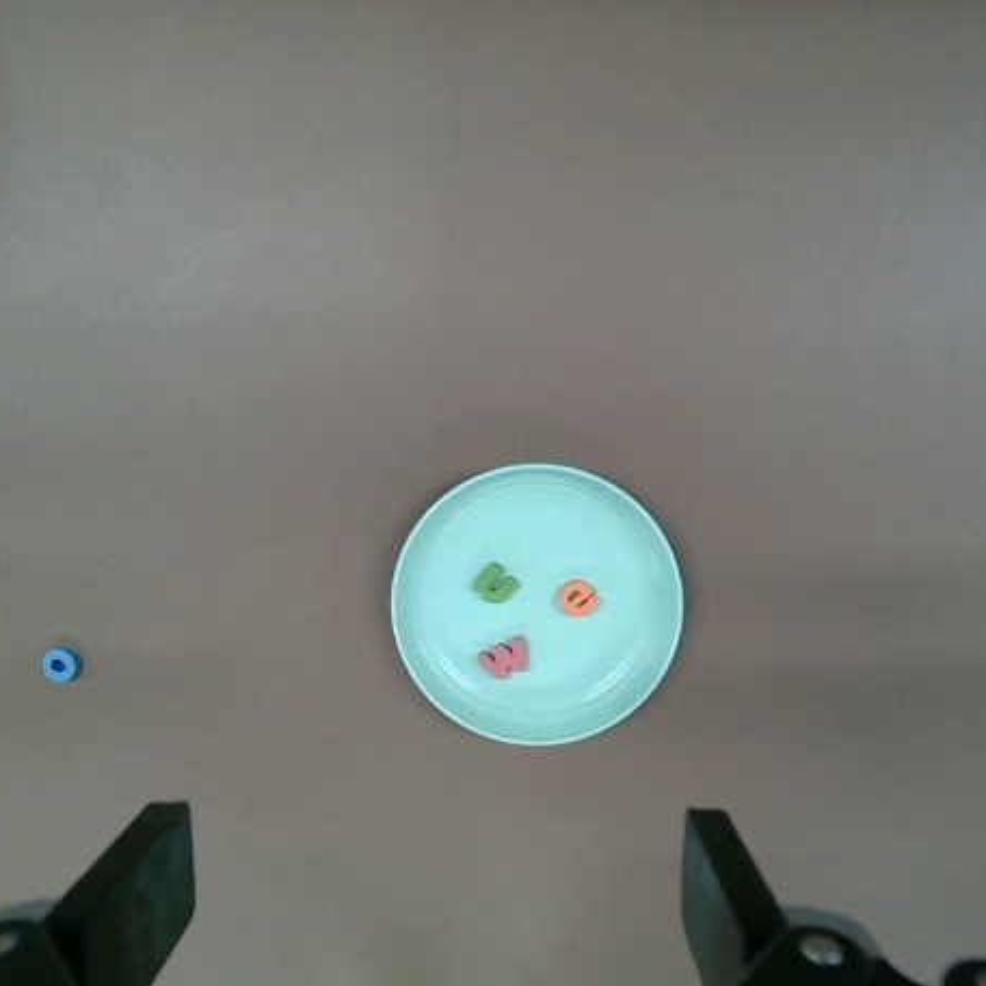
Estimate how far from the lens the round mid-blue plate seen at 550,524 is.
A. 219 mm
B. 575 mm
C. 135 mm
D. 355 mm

B

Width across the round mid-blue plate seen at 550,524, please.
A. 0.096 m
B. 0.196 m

B

